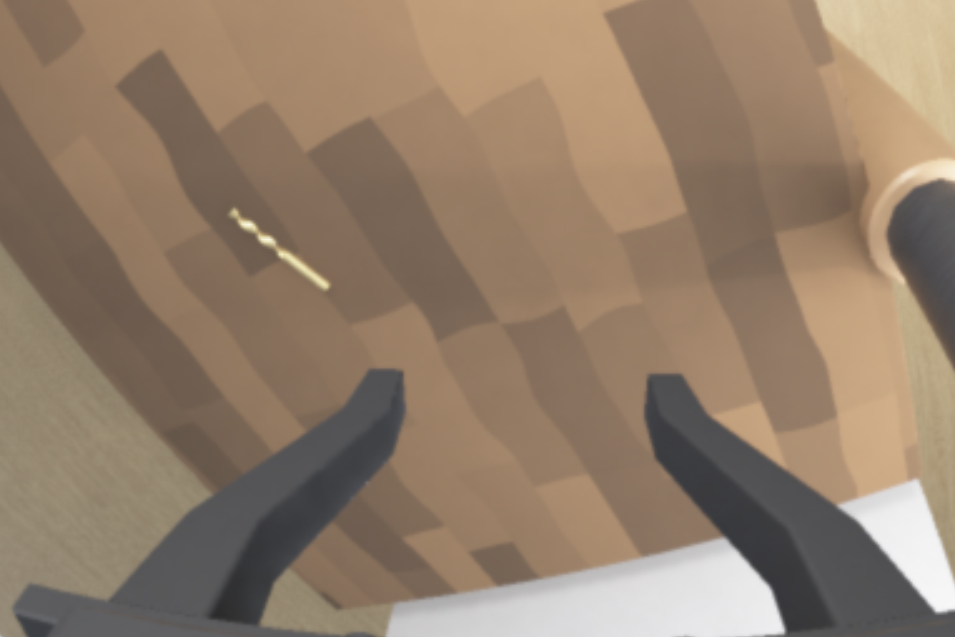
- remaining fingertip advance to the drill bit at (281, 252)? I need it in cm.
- about 31.6 cm
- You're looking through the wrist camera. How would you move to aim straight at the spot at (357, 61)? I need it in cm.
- left by 9.9 cm; up by 5.2 cm
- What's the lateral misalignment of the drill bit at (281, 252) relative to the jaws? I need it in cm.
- left by 16.7 cm
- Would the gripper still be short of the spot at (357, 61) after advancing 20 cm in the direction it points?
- yes
